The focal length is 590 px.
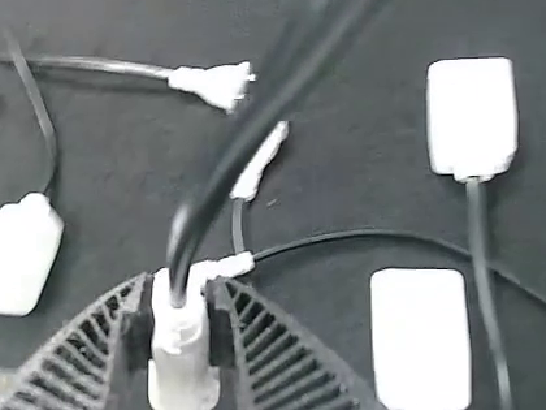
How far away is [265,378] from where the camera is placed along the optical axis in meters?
0.098

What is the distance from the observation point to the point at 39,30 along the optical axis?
0.374 meters

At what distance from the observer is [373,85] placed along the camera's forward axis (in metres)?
0.296

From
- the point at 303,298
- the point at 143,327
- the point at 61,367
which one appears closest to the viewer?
the point at 61,367

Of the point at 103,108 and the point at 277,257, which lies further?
the point at 103,108

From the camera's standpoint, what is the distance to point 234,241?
266 mm

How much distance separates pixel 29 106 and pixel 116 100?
57 mm

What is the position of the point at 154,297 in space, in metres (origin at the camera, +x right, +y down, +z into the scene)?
(-0.025, 0.019, 0.122)

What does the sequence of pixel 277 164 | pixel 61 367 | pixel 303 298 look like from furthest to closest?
pixel 277 164 > pixel 303 298 > pixel 61 367

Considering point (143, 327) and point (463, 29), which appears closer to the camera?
point (143, 327)

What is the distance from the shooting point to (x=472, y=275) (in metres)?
0.238

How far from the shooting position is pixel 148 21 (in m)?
0.356

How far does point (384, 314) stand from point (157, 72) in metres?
0.190

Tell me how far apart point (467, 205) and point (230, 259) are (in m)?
0.101

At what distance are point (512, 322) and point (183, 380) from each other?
14.9cm

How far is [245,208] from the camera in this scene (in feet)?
0.900

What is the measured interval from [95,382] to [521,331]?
0.581ft

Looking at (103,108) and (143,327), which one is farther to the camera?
(103,108)

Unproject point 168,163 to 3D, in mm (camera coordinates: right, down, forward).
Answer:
(-53, -21, 297)

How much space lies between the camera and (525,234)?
24.2cm

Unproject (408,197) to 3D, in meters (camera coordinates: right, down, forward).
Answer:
(0.058, -0.003, 0.261)

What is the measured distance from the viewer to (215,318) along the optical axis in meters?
0.120

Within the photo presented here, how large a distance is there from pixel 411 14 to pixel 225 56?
9.9cm
